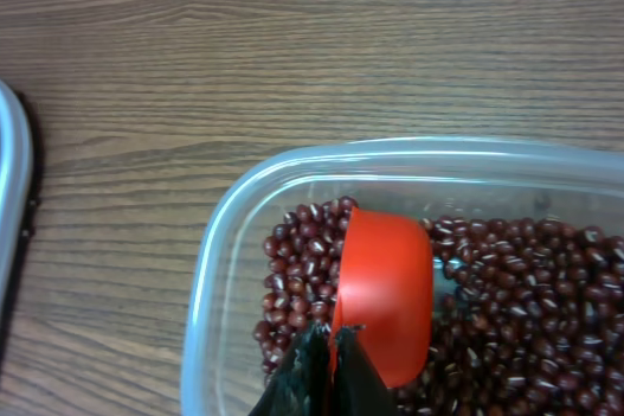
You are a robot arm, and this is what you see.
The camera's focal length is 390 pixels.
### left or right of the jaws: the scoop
right

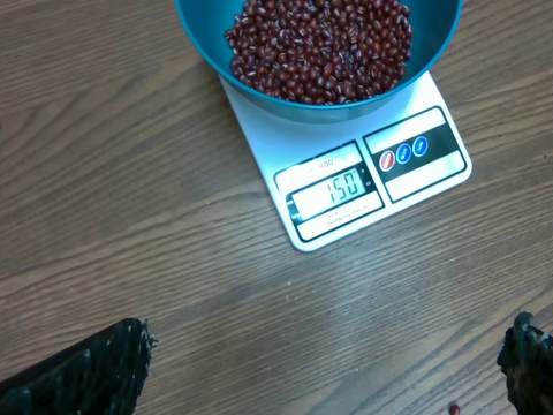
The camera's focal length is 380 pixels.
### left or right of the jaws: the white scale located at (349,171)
right

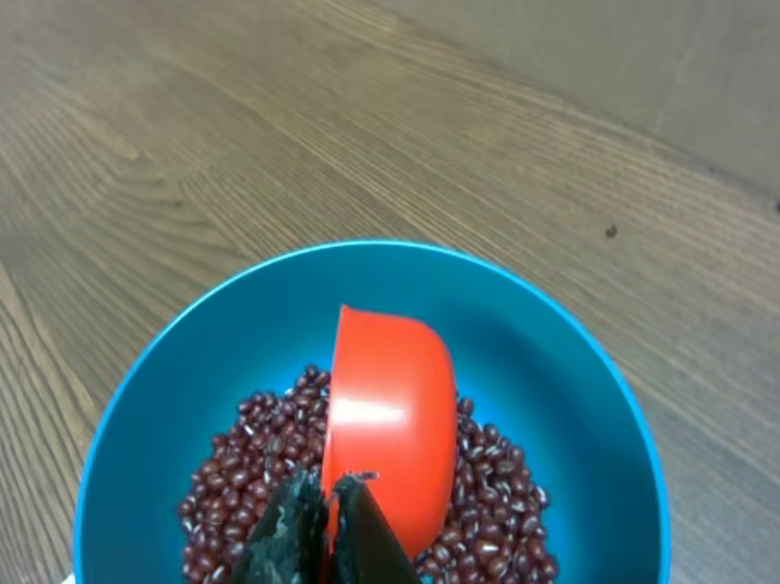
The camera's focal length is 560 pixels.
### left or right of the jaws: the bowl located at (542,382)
right

